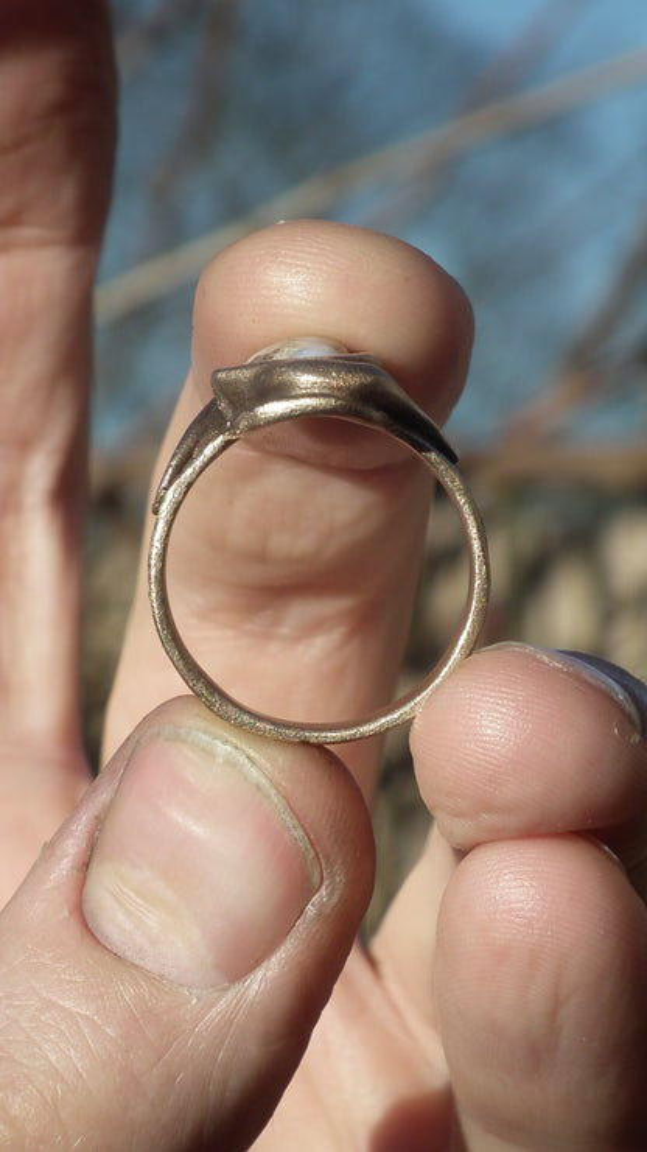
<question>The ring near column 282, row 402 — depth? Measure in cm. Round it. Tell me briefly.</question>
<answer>Maybe 10 cm.</answer>
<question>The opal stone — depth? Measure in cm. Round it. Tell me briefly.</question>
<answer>Maybe 10 cm.</answer>
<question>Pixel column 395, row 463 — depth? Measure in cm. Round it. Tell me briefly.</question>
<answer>Maybe 11 cm.</answer>
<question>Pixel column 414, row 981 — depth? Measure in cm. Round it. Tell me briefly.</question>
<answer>Maybe 12 cm.</answer>
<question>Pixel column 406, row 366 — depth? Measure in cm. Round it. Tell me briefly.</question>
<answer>Maybe 11 cm.</answer>
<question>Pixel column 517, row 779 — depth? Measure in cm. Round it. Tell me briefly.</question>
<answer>Maybe 10 cm.</answer>
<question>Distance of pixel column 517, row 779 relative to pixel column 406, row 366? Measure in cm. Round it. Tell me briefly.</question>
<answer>They're about 3 cm apart.</answer>
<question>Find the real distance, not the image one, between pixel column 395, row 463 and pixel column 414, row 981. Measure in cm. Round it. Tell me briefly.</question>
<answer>About 4 cm, straight-line.</answer>
